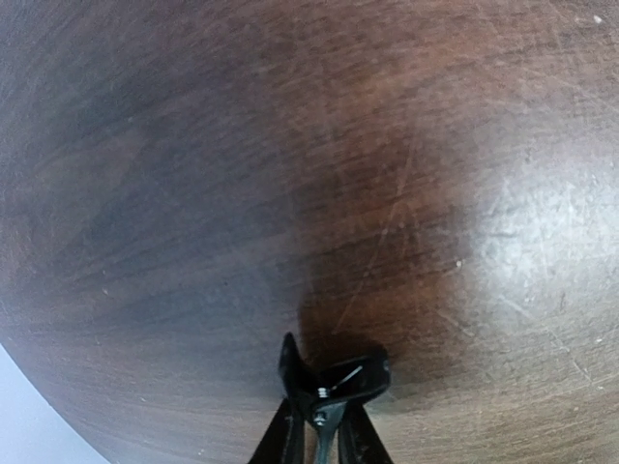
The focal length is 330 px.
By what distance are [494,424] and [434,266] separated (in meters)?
0.070

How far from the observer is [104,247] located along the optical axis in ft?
0.278

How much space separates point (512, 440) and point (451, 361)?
2.27 inches

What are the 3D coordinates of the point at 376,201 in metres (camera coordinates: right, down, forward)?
(0.012, -0.008, 0.063)

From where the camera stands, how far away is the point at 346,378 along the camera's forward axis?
0.081 meters

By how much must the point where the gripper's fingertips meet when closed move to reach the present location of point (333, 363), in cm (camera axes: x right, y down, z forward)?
(0.3, -1.9, -0.7)

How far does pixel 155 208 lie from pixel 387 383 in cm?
7.4

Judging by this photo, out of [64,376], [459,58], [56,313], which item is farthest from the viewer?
[64,376]

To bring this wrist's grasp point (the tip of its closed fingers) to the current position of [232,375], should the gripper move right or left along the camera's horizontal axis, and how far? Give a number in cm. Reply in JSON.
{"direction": "left", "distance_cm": 2.9}

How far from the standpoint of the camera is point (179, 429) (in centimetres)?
13.0

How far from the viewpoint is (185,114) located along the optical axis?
6.2 cm

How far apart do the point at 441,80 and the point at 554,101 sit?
2.3cm

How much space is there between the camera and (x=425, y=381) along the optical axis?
3.25 inches

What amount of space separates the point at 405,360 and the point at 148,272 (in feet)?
0.247

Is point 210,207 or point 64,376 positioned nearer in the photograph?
point 210,207

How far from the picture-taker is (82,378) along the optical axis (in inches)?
5.34

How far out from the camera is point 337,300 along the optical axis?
0.075 metres

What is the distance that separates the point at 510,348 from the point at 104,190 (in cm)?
11.7

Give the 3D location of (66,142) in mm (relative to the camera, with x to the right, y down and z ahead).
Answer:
(-72, -28, 71)

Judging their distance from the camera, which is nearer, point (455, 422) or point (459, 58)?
point (459, 58)

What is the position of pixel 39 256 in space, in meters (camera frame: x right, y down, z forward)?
(-0.111, 0.006, 0.097)

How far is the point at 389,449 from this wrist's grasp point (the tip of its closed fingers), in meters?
0.036

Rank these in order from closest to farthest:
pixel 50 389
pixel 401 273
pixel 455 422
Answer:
pixel 401 273 → pixel 455 422 → pixel 50 389

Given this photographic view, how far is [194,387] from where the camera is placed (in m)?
0.107

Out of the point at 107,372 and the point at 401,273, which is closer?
the point at 401,273

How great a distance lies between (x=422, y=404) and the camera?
8.8cm

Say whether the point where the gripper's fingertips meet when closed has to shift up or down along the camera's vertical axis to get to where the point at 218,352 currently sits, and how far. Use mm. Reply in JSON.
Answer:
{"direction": "up", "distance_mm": 19}
